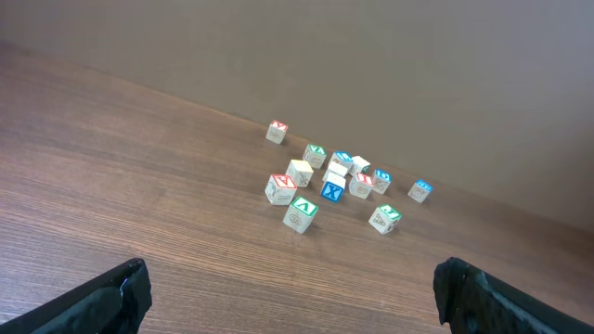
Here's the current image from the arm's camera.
Input: Depth to the spot at (506,216), please. Give it in mm.
Output: 676 millimetres or so.
Input: Depth check: is the spot at (555,280) in front of the spot at (310,207) from the camera's point of view? Yes or no?
Output: No.
Input: For my depth test, please say which of the spot at (487,22) and the spot at (69,270) is the farther object.
Output: The spot at (487,22) is further.
Input: Estimate how far the spot at (514,31) lies from the spot at (93,44) in the physical scene. Give it in mm.
Output: Just about 755 millimetres.
Input: depth of the spot at (514,31)
Give it in mm.
Output: Somewhere near 531 millimetres.
Input: what is distance of the spot at (93,44) to the camera
Give it in mm.
Output: Approximately 537 millimetres.
Input: What's the distance between the spot at (310,207) and the spot at (69,270)? Give it in mm.
Output: Best guess: 247 millimetres.
